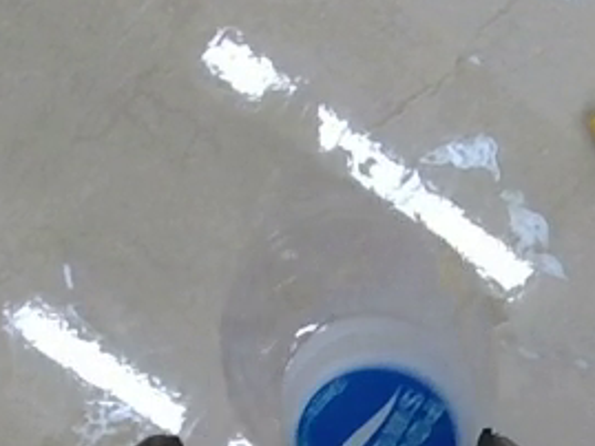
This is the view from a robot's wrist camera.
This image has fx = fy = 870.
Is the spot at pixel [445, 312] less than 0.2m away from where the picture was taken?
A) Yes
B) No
B
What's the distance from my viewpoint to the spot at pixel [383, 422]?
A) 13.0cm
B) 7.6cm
A
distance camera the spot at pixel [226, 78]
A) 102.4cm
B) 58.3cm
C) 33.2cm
C
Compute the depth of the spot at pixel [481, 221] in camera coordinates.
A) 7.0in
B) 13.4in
B
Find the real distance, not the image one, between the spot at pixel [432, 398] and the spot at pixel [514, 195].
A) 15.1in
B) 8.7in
B
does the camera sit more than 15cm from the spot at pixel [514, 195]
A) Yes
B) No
A
